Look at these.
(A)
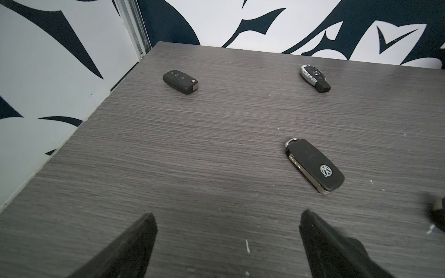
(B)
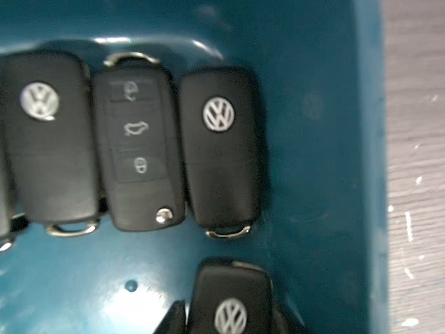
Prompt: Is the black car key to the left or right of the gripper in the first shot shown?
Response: right

